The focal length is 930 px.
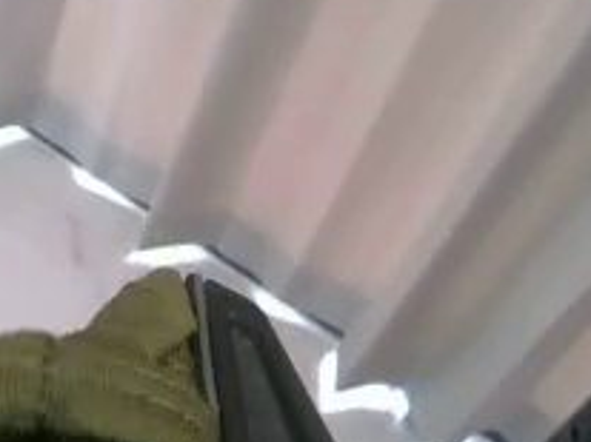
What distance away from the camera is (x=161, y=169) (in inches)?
62.99

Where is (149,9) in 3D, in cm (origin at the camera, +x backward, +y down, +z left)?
(-148.8, -33.2, 23.3)

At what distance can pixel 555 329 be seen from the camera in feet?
4.36

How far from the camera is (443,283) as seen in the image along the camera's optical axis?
1404mm

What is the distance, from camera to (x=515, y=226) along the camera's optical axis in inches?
52.81

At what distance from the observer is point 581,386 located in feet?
4.70

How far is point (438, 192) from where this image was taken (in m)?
1.42

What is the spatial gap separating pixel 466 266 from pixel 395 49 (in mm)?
319

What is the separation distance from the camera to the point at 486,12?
4.203 feet

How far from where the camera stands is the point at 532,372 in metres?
1.40

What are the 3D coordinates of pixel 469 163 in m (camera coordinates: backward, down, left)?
(-1.350, -0.073, -0.229)

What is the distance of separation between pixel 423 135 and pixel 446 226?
0.447 feet

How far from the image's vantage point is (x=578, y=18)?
120.7 cm

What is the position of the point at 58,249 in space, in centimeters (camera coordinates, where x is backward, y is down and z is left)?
(-151.1, 4.5, 39.4)

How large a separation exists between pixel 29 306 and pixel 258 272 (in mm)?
410
